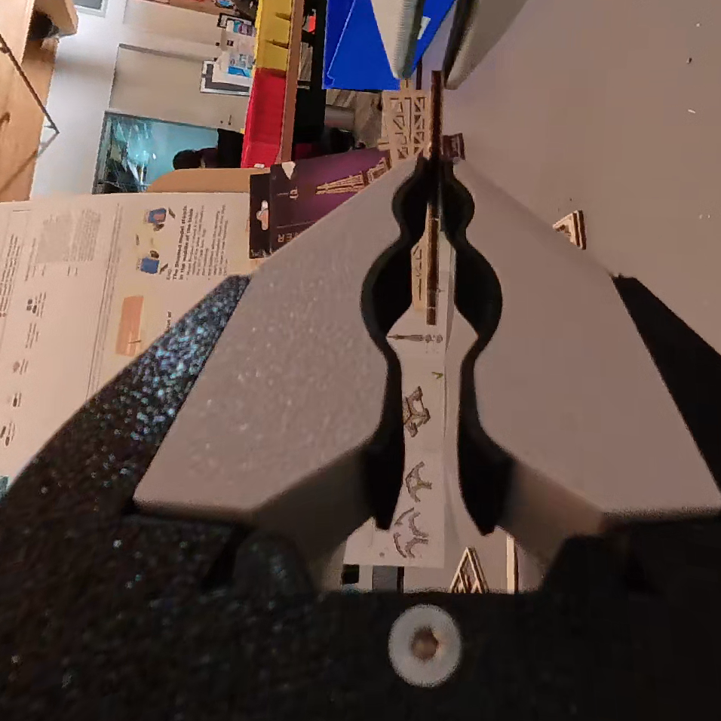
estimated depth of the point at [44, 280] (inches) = 27.2
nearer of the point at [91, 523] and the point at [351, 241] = point at [91, 523]
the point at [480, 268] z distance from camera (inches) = 3.8
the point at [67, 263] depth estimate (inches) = 26.8
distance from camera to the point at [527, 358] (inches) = 3.2
